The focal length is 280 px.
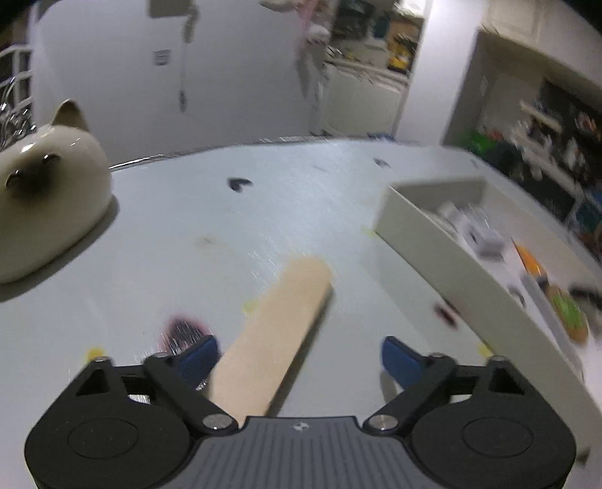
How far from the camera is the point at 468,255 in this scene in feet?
0.63

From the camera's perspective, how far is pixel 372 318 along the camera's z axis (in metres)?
0.20

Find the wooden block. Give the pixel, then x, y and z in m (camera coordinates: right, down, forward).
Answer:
[274,338], at (-0.015, 0.037, 0.160)

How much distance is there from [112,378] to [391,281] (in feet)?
0.69

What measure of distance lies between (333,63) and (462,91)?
1.38 metres

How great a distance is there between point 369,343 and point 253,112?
1.08 m

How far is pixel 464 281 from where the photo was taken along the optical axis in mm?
202

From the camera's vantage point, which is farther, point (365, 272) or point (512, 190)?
point (512, 190)

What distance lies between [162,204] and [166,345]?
6.32 inches

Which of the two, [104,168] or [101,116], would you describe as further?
[101,116]

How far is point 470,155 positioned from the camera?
0.69 metres

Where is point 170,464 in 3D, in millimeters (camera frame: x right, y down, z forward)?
(-26, 38, 43)

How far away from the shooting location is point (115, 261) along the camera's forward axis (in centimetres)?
18.9

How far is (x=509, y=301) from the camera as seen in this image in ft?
0.55

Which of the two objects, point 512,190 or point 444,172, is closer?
point 444,172

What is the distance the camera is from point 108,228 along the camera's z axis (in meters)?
0.21

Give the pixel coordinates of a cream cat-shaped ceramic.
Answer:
(49, 203)

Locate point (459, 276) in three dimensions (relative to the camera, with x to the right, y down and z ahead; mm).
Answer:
(130, 1, 205)

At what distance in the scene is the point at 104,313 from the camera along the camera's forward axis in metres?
0.16
